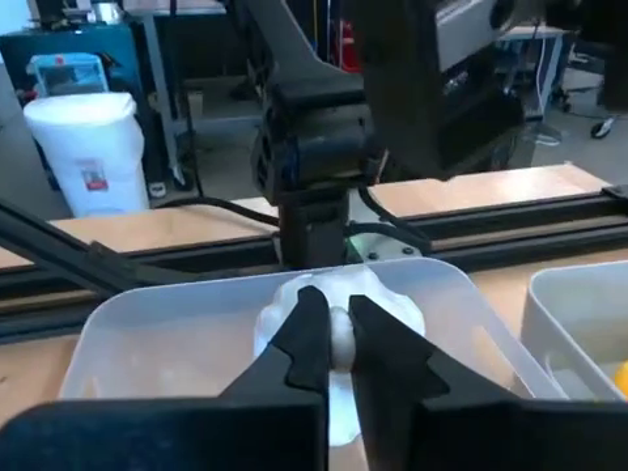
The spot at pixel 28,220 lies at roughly 0.262 m from the camera.
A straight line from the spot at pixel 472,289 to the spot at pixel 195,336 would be 0.153 m long.
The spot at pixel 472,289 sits 0.225 m from the camera.
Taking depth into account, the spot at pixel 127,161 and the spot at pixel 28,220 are 1.835 m apart.
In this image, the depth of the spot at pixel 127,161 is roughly 1.934 m.
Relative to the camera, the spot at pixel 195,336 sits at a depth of 0.235 m.
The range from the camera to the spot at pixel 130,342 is 0.221 m.
